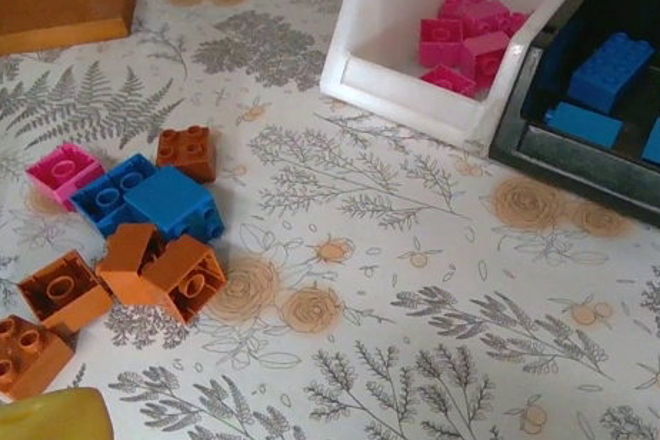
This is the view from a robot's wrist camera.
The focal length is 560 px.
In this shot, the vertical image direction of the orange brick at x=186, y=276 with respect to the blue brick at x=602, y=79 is down.
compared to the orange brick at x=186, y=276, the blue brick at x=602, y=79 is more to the right in this shot.
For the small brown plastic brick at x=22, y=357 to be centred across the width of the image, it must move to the right.
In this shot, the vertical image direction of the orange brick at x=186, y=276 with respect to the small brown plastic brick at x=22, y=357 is up.
